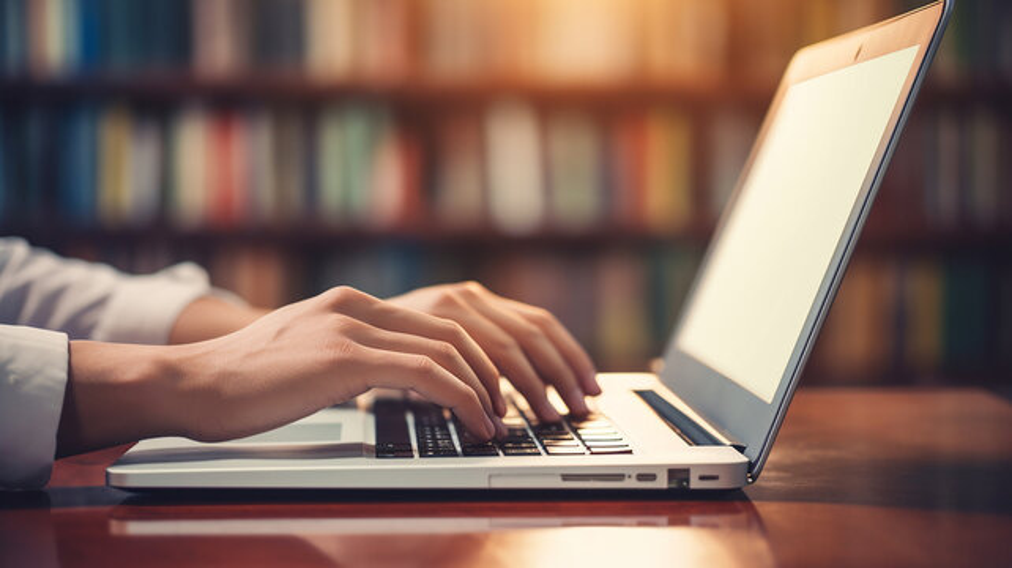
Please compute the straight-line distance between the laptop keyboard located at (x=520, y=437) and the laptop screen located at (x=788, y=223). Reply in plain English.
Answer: approx 16.3 cm
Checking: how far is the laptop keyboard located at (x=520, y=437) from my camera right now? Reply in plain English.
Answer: That's 66.0 cm.
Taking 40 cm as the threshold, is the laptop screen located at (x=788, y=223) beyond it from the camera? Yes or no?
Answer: yes
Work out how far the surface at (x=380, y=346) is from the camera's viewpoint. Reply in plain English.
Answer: Maybe 64.6 cm.
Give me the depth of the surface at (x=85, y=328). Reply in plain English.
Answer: Estimated at 87.4 cm.
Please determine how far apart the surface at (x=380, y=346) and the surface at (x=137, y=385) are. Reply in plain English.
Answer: I get 10.2 cm.
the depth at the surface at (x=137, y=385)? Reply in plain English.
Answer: 63.3 cm from the camera.
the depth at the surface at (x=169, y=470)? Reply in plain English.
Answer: It's about 60.2 cm away.
